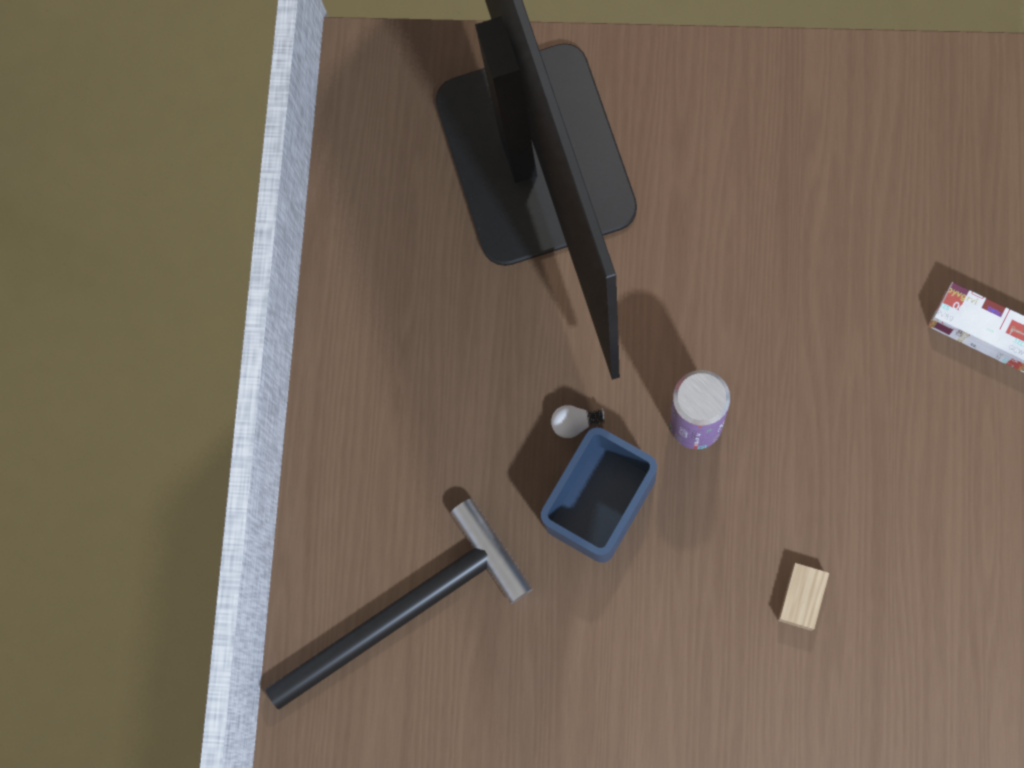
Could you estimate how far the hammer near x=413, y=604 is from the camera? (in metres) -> 1.53 m
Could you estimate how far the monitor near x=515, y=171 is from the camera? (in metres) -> 1.60 m
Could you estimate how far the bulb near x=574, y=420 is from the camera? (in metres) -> 1.55 m
